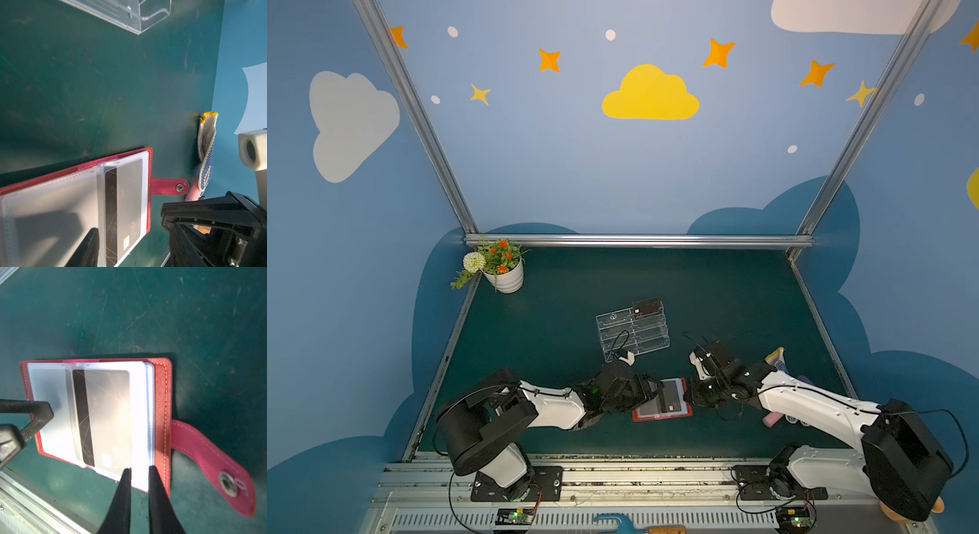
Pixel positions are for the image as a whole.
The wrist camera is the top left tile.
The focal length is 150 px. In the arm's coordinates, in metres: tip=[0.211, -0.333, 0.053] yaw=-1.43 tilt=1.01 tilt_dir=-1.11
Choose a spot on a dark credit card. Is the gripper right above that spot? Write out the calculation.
Dark credit card: pixel (126, 203)
Spot straight below the gripper: (97, 207)
Gap right in the picture ≈ 0.032 m
Gap up in the picture ≈ -0.014 m (as if seen from straight overhead; perspective puts the point's pixel above the landing spot)
Picture right, in the arm's axes = (cos(yaw), sin(yaw)) = (cos(-1.43), sin(-1.43)) = (0.140, -0.990)
Picture up, in the arm's axes = (-sin(yaw), cos(yaw)) = (0.990, 0.140)
Move = gap right * picture right + gap up * picture up = 0.032 * (0.140, -0.990) + (-0.014) * (0.990, 0.140) = (-0.009, -0.034) m
Target = tip + move = (0.211, -0.333) + (-0.009, -0.034) = (0.202, -0.367) m
Length of the move = sqrt((-0.009)^2 + (-0.034)^2) = 0.035 m
Lined up (within 0.02 m)? 0.035 >= 0.02, so no
